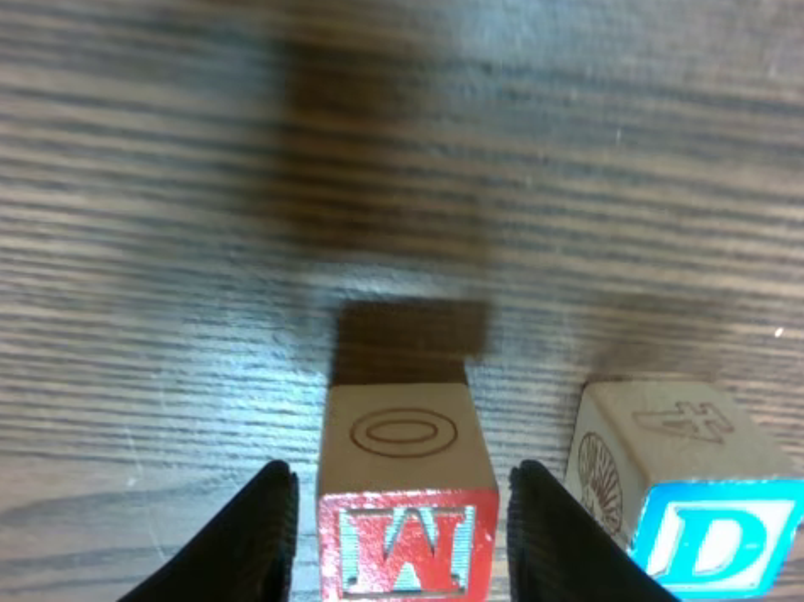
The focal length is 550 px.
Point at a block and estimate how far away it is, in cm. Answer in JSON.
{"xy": [406, 475], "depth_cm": 9.0}
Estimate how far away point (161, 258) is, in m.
0.101
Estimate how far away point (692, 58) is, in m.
0.090
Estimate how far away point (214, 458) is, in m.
0.122
